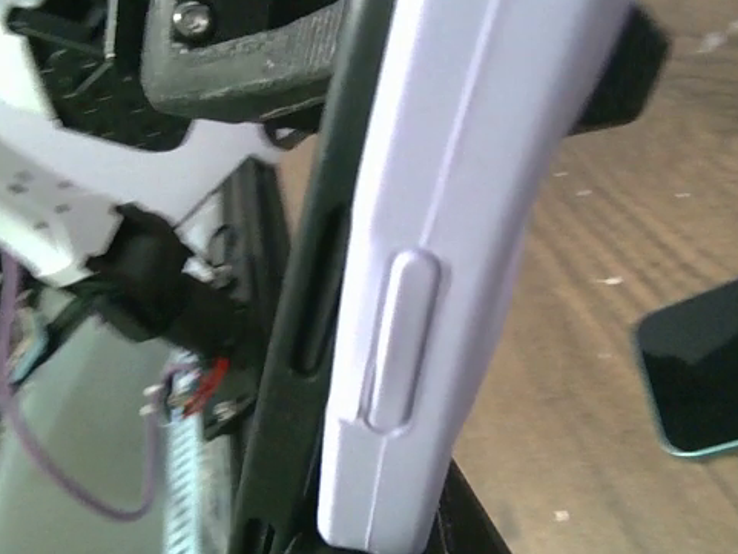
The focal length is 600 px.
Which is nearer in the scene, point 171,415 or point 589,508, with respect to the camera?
point 589,508

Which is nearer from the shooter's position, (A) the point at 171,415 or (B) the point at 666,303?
(B) the point at 666,303

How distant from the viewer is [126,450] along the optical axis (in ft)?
1.878

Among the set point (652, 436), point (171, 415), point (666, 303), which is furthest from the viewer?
point (171, 415)

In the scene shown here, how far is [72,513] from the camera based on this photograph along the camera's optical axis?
57.8 centimetres

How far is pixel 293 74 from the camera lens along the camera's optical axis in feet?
0.332

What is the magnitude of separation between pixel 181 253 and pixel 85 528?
0.910ft

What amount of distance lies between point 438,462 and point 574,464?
9.36 inches

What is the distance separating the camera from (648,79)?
0.098 m

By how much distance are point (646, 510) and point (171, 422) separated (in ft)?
1.368

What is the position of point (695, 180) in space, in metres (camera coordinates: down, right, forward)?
(-0.050, 0.170, 0.304)

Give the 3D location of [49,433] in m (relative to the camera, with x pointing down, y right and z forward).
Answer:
(0.189, -0.384, 0.728)

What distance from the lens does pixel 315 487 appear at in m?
0.068

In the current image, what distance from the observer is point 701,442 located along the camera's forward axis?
232 mm

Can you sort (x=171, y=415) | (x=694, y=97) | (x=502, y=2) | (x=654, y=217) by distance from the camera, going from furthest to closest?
1. (x=171, y=415)
2. (x=694, y=97)
3. (x=654, y=217)
4. (x=502, y=2)

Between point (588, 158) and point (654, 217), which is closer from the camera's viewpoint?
point (654, 217)

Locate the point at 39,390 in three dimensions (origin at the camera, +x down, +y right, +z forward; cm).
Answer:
(15.7, -45.7, 83.8)

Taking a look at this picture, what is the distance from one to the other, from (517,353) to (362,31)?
29.5 cm

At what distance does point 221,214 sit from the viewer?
0.717 meters

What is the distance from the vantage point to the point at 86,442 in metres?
0.641

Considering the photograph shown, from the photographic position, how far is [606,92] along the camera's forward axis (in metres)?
0.102

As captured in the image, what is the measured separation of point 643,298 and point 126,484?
0.465 meters

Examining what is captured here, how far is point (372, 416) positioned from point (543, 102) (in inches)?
1.28
